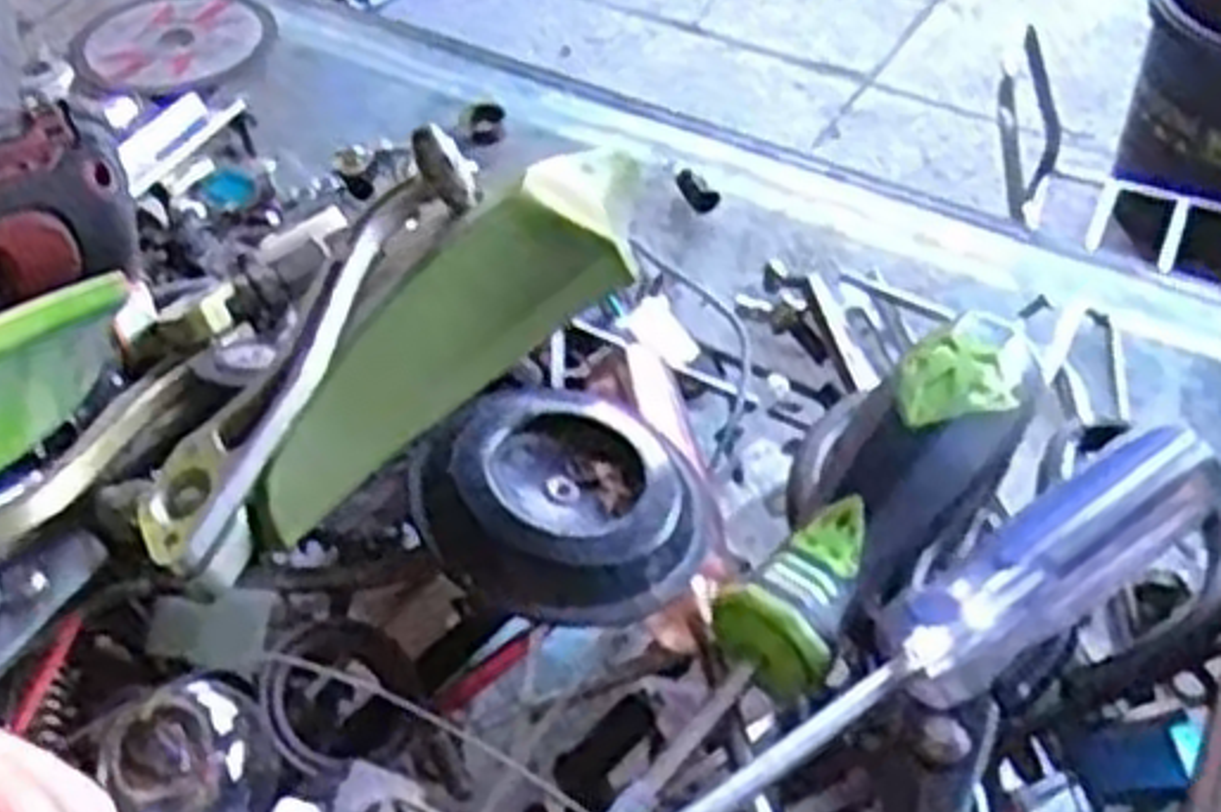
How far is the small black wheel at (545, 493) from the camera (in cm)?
32.9
